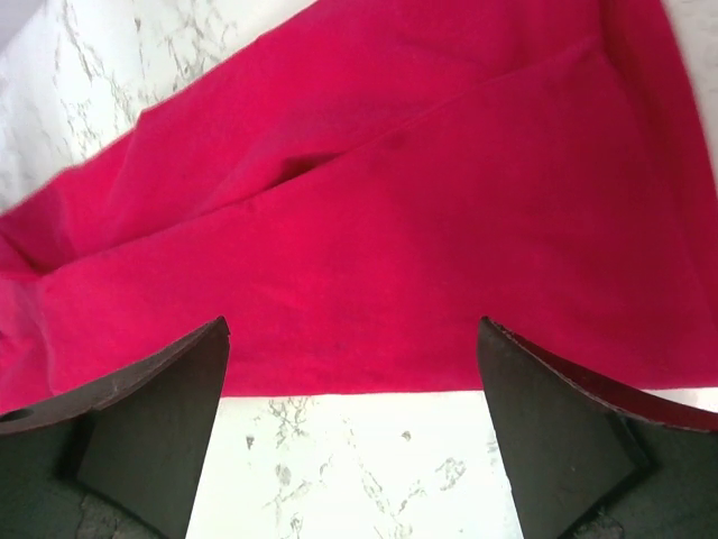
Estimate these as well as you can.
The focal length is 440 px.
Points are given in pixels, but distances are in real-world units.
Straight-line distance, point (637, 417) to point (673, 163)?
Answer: ~12.4cm
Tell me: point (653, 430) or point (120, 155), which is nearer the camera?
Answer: point (653, 430)
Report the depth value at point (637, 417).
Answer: ~6.9cm
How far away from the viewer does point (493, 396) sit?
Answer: ~13.3cm
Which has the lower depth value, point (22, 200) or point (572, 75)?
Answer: point (572, 75)
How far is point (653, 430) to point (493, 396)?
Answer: ~7.4cm
